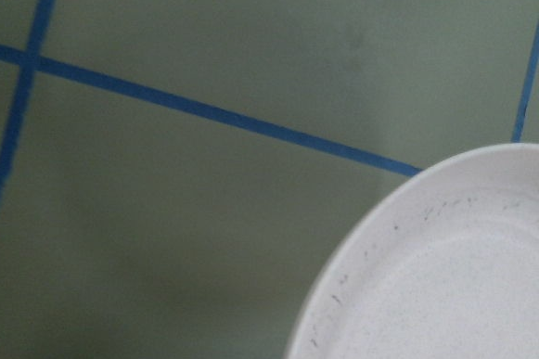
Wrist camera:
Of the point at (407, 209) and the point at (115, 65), the point at (407, 209) is higher.
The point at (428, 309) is 0.167 metres above the tabletop.
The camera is 0.328 metres above the tabletop.
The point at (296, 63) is 0.000 metres above the tabletop.
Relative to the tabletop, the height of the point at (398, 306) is 0.167 metres.
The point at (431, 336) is 0.168 metres above the tabletop.
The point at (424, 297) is 0.167 metres above the tabletop.
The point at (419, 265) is 0.166 metres above the tabletop.
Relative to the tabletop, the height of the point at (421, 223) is 0.170 metres.
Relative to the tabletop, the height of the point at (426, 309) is 0.167 metres.
